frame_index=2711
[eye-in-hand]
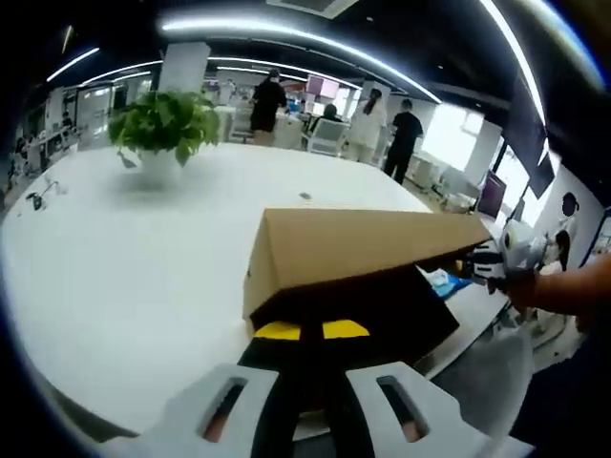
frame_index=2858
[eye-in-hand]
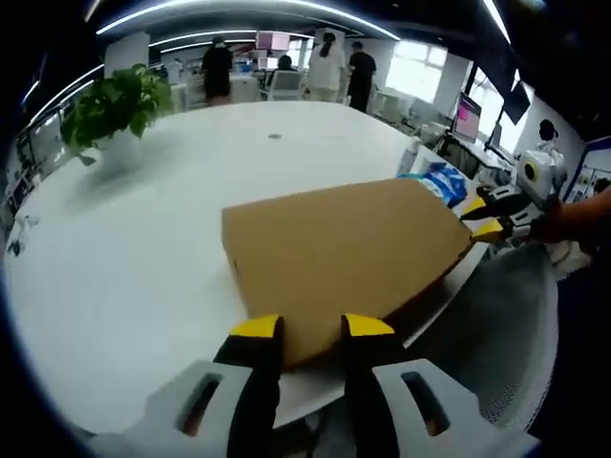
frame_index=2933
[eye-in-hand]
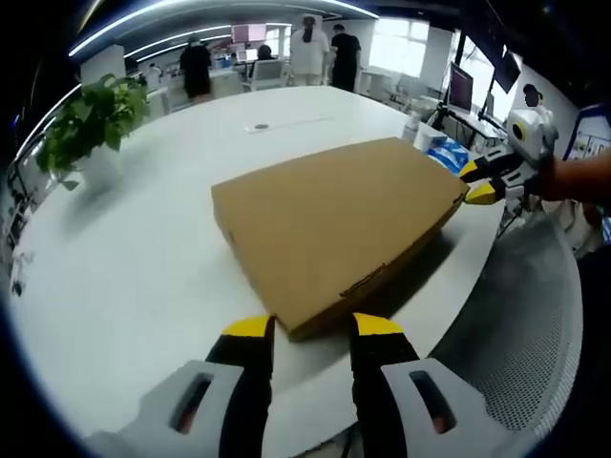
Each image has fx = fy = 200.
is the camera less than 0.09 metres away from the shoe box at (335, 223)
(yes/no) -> no
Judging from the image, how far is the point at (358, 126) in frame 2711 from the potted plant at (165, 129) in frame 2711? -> 2.69 metres
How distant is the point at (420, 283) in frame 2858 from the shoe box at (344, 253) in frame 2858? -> 0.07 metres
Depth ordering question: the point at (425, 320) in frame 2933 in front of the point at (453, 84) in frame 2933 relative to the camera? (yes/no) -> yes
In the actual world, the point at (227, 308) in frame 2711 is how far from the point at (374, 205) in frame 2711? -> 0.64 metres
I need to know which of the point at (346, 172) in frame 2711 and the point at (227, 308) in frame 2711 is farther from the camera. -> the point at (346, 172) in frame 2711
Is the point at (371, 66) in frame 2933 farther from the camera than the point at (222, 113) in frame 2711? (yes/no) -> yes
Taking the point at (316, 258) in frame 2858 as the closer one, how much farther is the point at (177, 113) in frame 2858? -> 1.90 metres
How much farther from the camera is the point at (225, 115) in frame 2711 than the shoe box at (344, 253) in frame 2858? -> 2.32 metres
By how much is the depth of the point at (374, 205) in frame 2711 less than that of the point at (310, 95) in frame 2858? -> 1.68 metres
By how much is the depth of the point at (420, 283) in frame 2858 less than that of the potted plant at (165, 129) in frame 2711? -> 0.20 metres
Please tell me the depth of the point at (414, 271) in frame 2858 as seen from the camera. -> 0.16 metres
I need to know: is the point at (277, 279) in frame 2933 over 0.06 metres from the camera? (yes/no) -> yes
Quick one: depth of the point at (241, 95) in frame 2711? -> 4.31 metres
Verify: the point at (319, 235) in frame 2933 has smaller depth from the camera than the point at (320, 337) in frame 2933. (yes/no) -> yes
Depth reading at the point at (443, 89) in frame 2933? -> 2.86 metres
